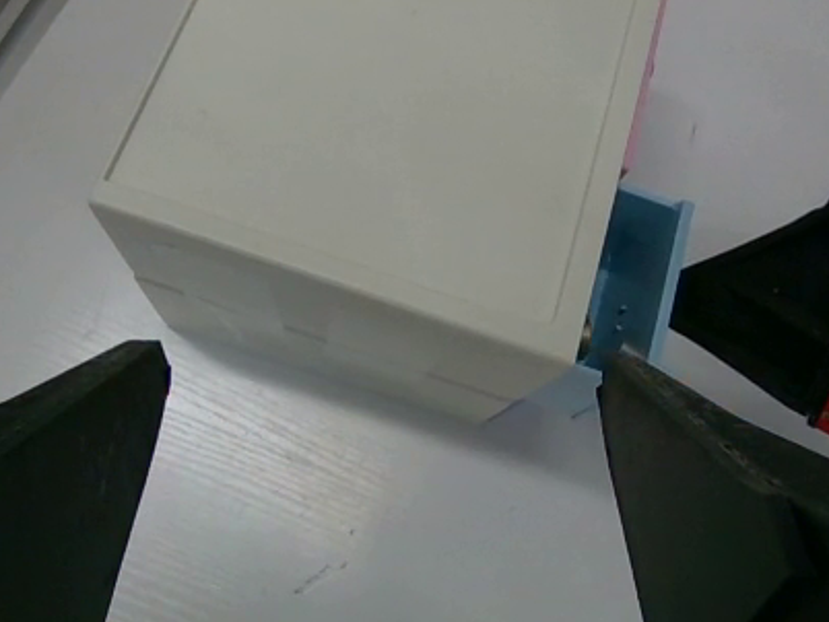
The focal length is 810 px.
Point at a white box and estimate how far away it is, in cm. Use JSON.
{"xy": [357, 186], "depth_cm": 27.5}
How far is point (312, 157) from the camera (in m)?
0.276
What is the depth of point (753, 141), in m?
0.490
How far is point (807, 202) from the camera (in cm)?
48.1
